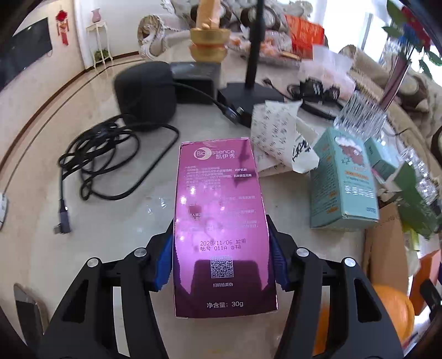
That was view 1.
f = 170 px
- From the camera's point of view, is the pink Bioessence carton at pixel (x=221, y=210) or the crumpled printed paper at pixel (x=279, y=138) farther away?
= crumpled printed paper
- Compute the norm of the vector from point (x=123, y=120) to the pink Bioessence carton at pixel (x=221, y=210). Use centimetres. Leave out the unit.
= 15.6
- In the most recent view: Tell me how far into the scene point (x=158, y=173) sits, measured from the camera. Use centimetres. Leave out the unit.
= 15.8
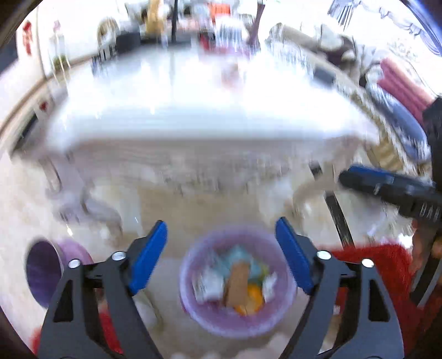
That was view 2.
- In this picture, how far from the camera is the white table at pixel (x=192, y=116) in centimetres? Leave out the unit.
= 16.7
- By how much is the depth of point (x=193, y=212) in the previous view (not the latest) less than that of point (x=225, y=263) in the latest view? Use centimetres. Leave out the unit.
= 26.4
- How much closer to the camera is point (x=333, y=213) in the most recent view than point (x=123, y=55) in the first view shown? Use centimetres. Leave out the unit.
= 147.5
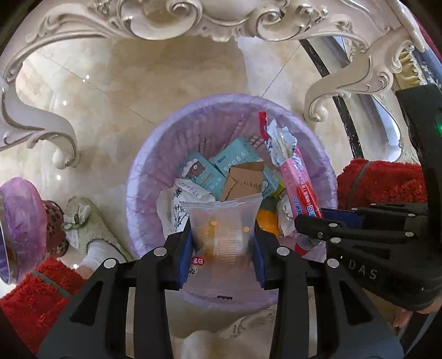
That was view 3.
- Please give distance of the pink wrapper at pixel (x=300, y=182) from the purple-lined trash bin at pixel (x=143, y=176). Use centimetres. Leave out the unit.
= 14.9
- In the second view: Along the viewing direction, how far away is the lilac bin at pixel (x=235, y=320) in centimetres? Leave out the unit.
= 28.2
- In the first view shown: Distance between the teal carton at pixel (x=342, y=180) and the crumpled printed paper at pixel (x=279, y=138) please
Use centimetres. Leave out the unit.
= 6.3
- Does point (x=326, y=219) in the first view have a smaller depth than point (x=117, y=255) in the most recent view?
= yes
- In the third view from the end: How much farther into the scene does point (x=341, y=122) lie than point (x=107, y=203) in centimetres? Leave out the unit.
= 6.0
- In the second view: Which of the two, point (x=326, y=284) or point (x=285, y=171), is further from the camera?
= point (x=285, y=171)
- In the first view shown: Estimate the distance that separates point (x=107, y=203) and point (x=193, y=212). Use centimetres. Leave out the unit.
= 9.5
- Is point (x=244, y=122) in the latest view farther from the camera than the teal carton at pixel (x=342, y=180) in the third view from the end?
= yes
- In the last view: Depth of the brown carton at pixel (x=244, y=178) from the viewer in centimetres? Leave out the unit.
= 17.5
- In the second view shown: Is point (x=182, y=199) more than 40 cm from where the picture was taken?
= yes
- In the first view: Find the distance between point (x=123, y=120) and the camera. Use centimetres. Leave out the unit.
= 16.7
